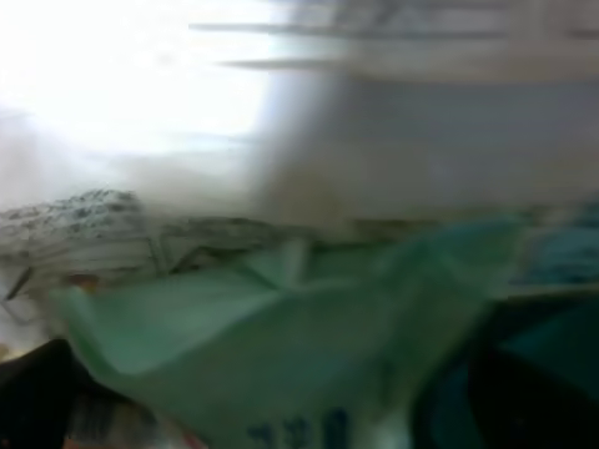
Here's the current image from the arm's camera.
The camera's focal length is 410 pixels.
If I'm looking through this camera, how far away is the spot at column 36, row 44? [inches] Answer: Roughly 2.4 inches from the viewpoint.
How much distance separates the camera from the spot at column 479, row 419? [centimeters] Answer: It's about 9.6 centimeters away.
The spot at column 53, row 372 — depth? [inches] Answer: That's 3.2 inches.
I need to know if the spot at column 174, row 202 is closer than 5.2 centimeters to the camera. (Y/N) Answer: N.
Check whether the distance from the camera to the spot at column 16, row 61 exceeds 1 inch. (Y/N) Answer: Y.
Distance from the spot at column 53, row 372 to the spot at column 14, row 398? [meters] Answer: It comes to 0.014 meters.
